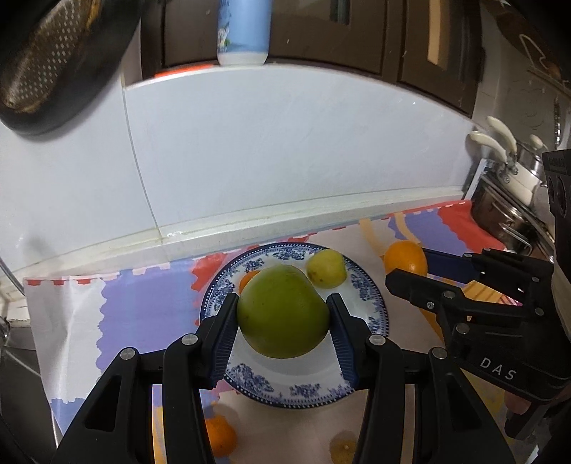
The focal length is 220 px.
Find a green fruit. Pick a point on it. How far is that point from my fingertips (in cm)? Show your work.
Where the fingertips would meet: at (282, 299), depth ≈ 13.1 cm
Green fruit: at (282, 315), depth ≈ 8.6 cm
Ahead = object depth - fingertip depth = 8.6 - 13.1 = -4.5 cm
Right of the fingertips ≈ 0.0 cm
Down from the fingertips ≈ -0.5 cm
Distance = √(ahead² + right² + down²) = √((-4.5)² + 0.0² + (-0.5)²) = 4.5 cm
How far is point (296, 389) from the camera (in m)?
0.172
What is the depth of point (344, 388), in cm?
17.1
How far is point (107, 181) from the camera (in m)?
0.186
